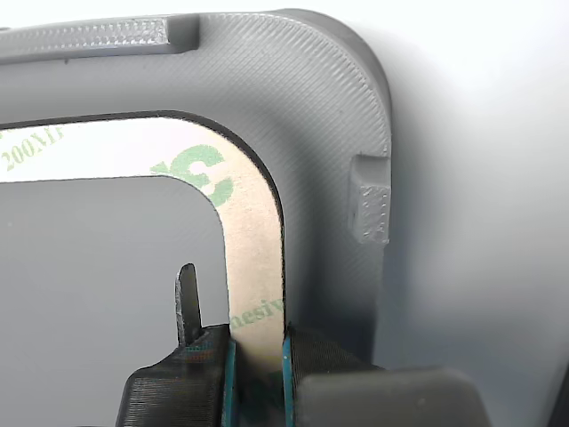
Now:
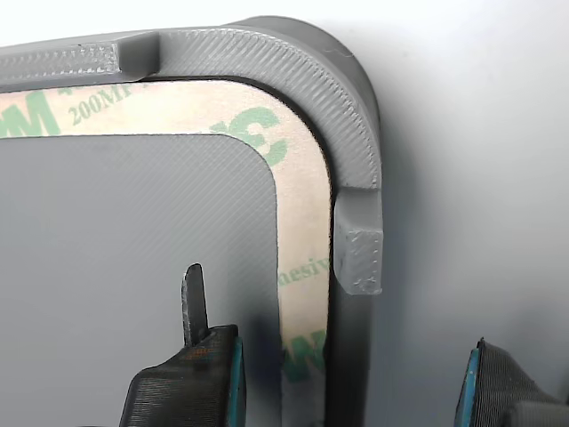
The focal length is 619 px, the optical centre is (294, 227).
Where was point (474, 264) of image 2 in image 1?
[474, 244]
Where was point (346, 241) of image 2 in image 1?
[358, 195]
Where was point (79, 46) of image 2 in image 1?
[133, 20]
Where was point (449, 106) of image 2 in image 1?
[453, 96]
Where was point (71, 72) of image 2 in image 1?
[124, 42]
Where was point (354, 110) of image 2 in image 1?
[368, 87]
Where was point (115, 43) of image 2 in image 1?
[164, 19]
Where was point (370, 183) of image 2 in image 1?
[381, 152]
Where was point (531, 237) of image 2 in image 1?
[527, 219]
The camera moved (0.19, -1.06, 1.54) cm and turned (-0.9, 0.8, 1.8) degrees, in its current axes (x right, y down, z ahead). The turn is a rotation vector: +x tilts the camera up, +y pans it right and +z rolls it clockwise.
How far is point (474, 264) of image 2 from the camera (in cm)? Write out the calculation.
Match in image 1: (474, 244)
Lens distortion: too large to triangulate
Estimated depth ~ 17.9 cm
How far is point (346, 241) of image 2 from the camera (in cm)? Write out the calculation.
Match in image 1: (358, 195)
Lens distortion: small
With the camera's turn undone = (358, 195) rotated by (0.9, -0.8, -1.8) degrees = (348, 183)
Shift in y = 183 - 241 = -58 px
Pixels from centre = 183 - 227 = -44 px
Depth = (focal length * move down - pixels from centre * move ahead) / shift = (619 * (-1.06) - (-44) * 1.54) / (-58) = (-656.14 - (-67.76)) / (-58) = -588.38 / (-58) = 10.1 cm
